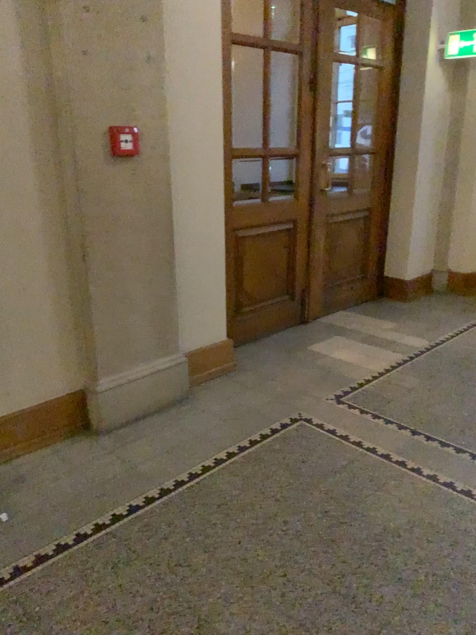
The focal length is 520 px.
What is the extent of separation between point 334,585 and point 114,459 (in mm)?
1222

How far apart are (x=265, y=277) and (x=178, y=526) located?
234 centimetres

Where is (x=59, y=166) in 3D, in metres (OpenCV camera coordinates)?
(-0.84, -0.68, 2.47)

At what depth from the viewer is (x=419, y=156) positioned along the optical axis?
4879mm

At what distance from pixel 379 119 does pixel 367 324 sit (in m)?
1.89

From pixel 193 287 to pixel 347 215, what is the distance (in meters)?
2.04

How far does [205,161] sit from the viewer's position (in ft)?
10.2

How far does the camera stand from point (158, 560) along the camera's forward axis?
1930mm

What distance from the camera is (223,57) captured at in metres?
3.00

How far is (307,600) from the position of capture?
177 cm

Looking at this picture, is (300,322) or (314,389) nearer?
(314,389)

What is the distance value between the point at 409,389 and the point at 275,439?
1.09 meters

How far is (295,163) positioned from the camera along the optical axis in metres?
4.05

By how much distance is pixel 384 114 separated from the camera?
4781 mm

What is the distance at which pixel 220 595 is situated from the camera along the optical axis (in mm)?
1785

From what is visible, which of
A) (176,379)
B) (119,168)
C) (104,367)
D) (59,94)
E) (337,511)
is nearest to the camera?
(337,511)

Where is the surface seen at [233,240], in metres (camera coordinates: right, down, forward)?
(-0.03, -0.50, 3.76)

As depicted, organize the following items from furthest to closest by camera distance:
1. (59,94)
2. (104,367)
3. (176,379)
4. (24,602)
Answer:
(176,379) → (104,367) → (59,94) → (24,602)

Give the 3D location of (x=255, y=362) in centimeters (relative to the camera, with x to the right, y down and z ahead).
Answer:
(13, 36, 370)

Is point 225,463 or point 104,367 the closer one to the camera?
point 225,463

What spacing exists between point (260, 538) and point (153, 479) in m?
0.61

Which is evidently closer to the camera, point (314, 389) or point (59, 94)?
point (59, 94)

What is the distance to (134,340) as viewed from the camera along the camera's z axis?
113 inches
